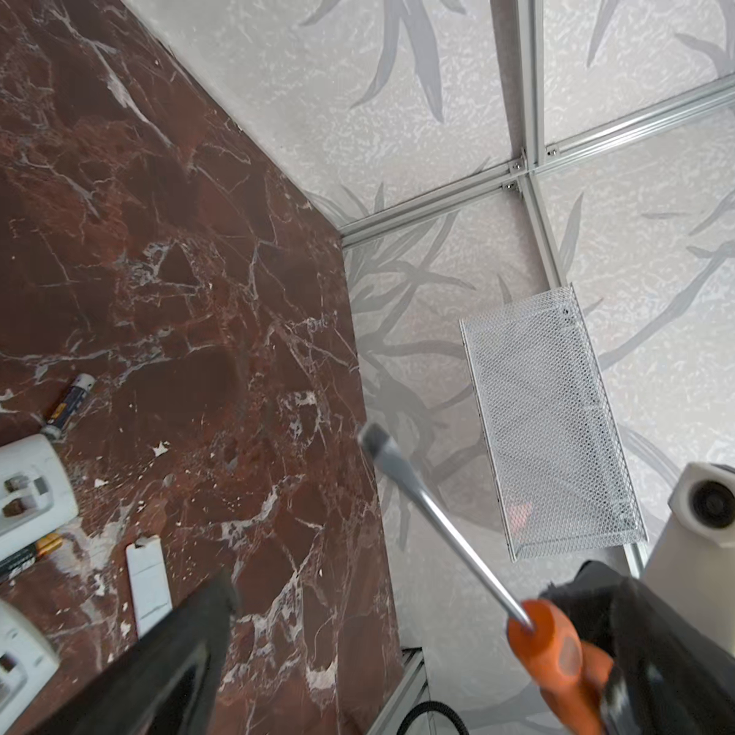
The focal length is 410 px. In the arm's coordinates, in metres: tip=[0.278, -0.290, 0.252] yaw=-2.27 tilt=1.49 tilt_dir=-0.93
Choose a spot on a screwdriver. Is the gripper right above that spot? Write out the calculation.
Screwdriver: pixel (566, 664)
Going straight down, the gripper lands: left of the picture
Error right in the picture ≈ 0.073 m
Error up in the picture ≈ 0.004 m
Picture right, in the arm's axes = (cos(yaw), sin(yaw)) = (cos(-2.27), sin(-2.27)) = (-0.644, -0.765)
Picture up, in the arm's axes = (-sin(yaw), cos(yaw)) = (0.765, -0.644)
Move = error right · picture right + error up · picture up = 0.073 · (-0.644, -0.765) + 0.004 · (0.765, -0.644) = (-0.044, -0.058) m
Goal = tip + move = (0.278, -0.290) + (-0.044, -0.058) = (0.234, -0.348) m
Length of the move = √((-0.044)² + (-0.058)²) = 0.073 m
Lined up (within 0.02 m)? 0.073 ≥ 0.02, so no
